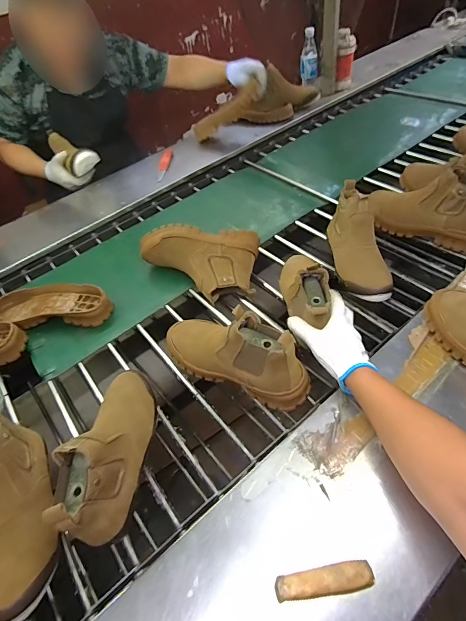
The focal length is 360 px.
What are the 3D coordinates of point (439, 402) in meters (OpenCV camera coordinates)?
(0.318, 0.142, 0.560)

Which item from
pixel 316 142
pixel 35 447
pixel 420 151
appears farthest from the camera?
pixel 316 142

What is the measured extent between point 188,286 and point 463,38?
6.361 feet

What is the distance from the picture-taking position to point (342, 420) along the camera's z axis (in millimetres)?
552

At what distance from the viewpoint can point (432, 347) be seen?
614mm

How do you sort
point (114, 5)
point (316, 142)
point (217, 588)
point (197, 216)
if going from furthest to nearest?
point (114, 5) → point (316, 142) → point (197, 216) → point (217, 588)

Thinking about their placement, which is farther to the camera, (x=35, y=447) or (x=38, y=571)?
(x=35, y=447)

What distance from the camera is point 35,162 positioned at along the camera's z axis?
4.145 feet

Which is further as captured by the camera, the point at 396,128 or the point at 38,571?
the point at 396,128

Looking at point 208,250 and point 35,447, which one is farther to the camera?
point 208,250

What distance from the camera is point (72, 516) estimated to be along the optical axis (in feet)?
1.419

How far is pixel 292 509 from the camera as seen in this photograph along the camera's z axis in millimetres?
485

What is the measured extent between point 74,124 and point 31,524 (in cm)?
124.4

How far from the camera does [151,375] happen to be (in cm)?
105.5

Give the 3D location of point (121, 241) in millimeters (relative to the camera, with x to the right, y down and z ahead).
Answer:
(-303, -188, 988)

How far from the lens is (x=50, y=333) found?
31.73 inches

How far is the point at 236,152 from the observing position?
1300 millimetres

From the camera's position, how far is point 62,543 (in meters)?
0.519

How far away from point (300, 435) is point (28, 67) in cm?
132.4

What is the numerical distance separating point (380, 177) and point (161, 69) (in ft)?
2.817

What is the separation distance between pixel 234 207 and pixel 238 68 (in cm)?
48.0

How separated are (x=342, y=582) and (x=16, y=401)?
3.353 ft

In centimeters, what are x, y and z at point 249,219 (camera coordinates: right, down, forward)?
(4.6, -25.2, 100.5)
